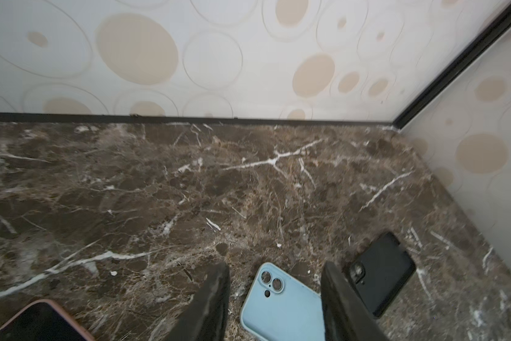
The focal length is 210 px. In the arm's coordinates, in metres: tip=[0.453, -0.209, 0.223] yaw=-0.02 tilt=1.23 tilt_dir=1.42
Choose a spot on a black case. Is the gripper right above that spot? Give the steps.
Black case: at (381, 275)
Going straight down, the gripper lands at: (211, 326)
Offset right in the image: about 0.263 m
Offset up in the image: about 0.069 m
Image right, in the arm's axes = (cos(yaw), sin(yaw)) = (cos(-0.02), sin(-0.02)) = (1.000, -0.020)
Image up, in the arm's axes = (-sin(yaw), cos(yaw)) = (0.020, 1.000)
Move = offset right * image right + offset up * image up = 0.263 * (1.000, -0.020) + 0.069 * (0.020, 1.000) = (0.264, 0.064) m
New position = tip + move = (0.453, -0.209) + (0.264, 0.064) = (0.717, -0.145) m
Distance to move = sqrt(0.264^2 + 0.064^2) = 0.272 m
Lined up (within 0.02 m)? 0.272 >= 0.02, so no
